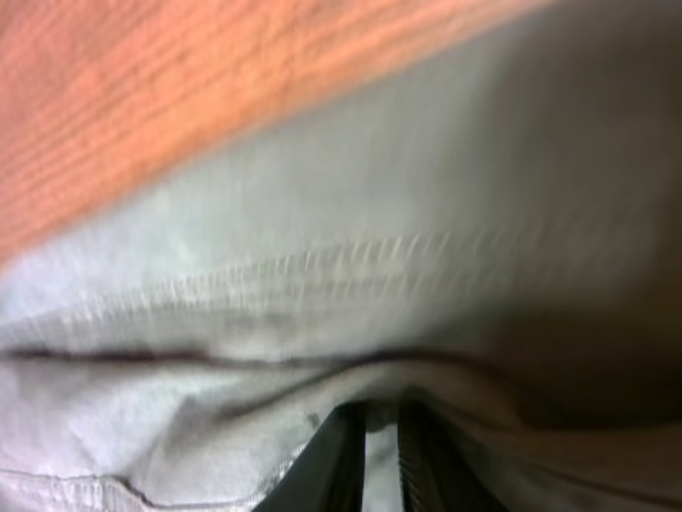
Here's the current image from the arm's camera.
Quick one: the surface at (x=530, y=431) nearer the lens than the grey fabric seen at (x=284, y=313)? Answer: yes
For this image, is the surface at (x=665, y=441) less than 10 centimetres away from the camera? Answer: yes
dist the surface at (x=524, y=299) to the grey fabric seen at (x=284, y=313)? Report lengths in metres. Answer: approx 0.057 metres
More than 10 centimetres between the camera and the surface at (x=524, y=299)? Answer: no
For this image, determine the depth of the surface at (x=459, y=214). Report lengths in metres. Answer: The camera is 0.082 metres from the surface at (x=459, y=214).
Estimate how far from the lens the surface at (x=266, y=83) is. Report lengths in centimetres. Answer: 10.1 centimetres.
